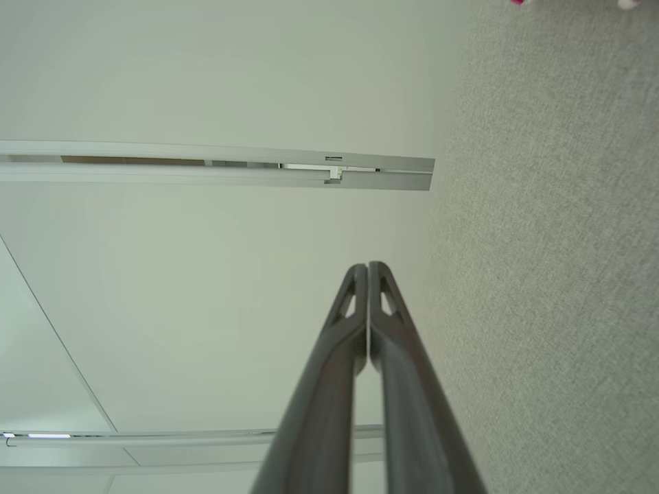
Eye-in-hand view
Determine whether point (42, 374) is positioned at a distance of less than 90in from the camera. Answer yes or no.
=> yes
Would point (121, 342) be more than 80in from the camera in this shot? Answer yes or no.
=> no
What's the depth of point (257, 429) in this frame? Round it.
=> approximately 46in
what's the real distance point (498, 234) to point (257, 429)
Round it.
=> approximately 47in
